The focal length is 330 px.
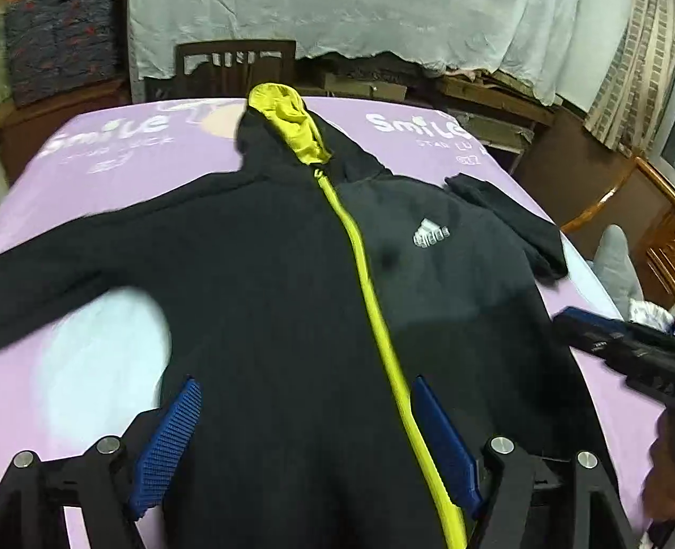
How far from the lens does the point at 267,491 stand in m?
0.160

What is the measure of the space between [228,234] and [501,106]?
147.2cm

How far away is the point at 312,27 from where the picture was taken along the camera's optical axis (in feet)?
2.929

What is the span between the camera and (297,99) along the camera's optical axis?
1.647ft

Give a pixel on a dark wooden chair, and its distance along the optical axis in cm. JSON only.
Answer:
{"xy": [235, 65], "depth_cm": 80.3}

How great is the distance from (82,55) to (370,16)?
1089 millimetres

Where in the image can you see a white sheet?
(348, 1)

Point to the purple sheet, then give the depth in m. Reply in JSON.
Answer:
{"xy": [40, 410], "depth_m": 0.148}

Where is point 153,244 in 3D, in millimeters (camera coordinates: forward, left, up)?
(264, 165, 29)

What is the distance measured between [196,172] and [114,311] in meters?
0.217

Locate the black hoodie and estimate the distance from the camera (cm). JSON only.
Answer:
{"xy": [284, 272], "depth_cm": 27.0}

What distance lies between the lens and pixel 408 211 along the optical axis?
1.172 ft

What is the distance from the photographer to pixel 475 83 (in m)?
1.150

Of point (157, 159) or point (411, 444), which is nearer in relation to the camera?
point (411, 444)

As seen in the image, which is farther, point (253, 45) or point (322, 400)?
point (253, 45)

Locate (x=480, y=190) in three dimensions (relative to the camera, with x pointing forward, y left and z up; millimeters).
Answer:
(458, -218, 129)

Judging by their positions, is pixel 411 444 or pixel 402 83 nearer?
pixel 411 444

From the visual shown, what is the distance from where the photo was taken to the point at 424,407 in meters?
0.096

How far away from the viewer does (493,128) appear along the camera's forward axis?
4.369 feet

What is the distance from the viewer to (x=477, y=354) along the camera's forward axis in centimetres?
25.4

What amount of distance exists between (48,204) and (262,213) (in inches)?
11.44
